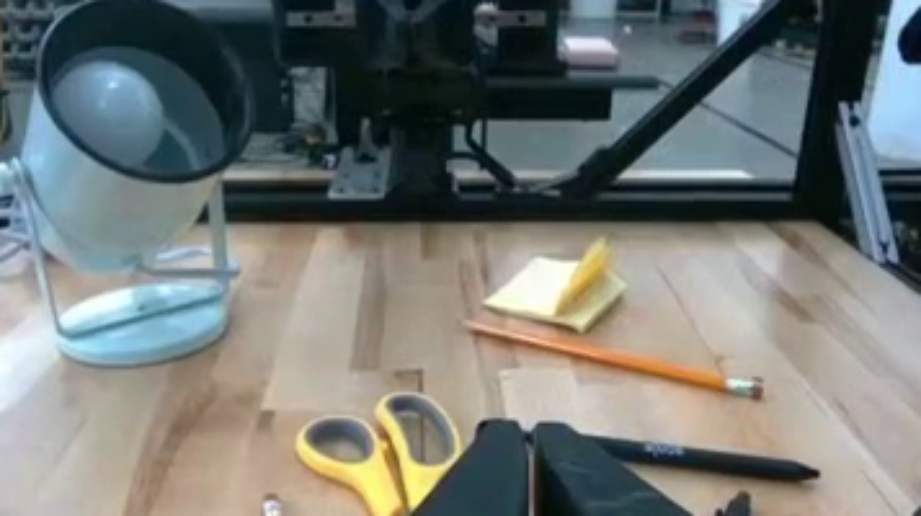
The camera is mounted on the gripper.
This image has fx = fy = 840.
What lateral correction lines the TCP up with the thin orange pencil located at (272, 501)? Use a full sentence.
To line the gripper up with the thin orange pencil located at (272, 501), it needs to move 9.3 cm to the left.

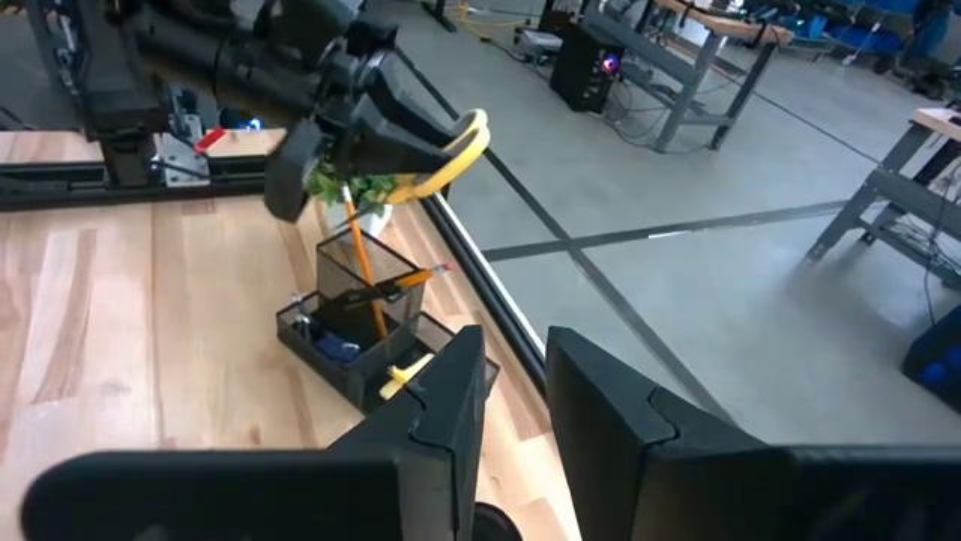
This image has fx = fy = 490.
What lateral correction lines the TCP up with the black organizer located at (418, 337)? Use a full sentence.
To line the gripper up with the black organizer located at (418, 337), it needs to move 7.7 cm to the left.

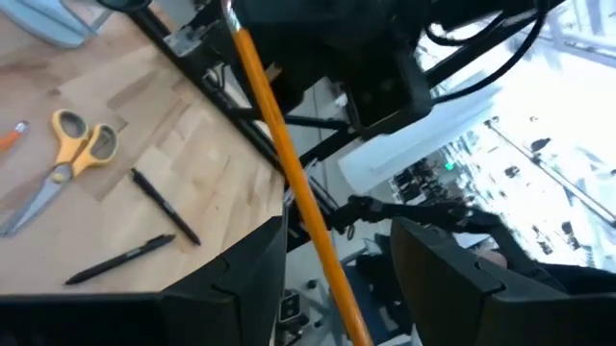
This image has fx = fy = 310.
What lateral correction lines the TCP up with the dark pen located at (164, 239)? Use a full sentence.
To line the gripper up with the dark pen located at (164, 239), it needs to move 20.2 cm to the left.

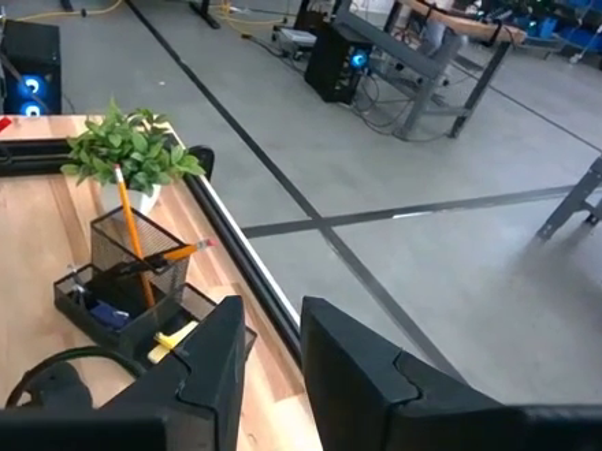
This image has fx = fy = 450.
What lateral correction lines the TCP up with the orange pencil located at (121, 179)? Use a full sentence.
To line the gripper up with the orange pencil located at (121, 179), it needs to move 14.9 cm to the left.

